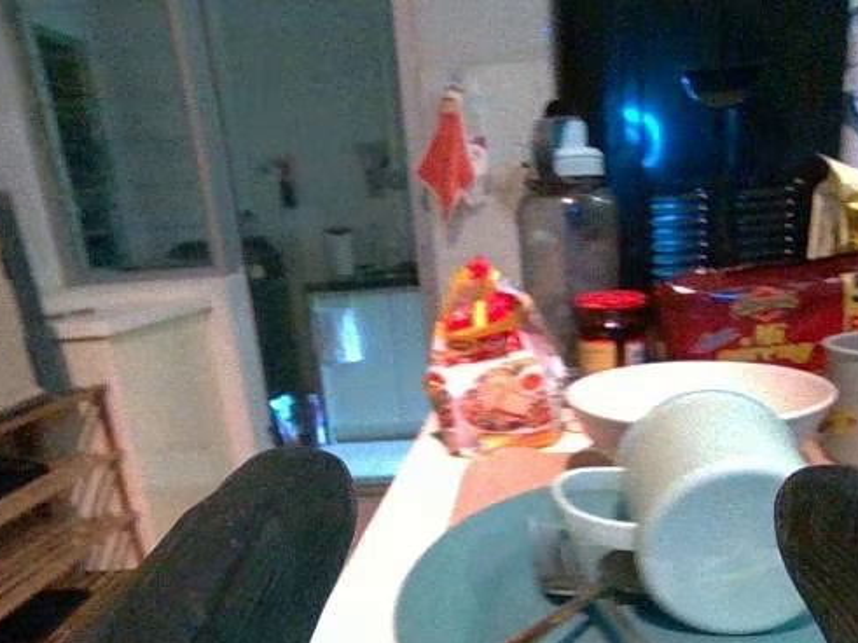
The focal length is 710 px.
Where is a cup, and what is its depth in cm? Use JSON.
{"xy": [685, 498], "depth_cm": 25.6}
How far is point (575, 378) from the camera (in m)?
0.60
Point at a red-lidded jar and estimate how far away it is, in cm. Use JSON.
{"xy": [612, 318], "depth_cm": 57.5}
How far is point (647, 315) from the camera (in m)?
0.58
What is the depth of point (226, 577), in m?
0.07
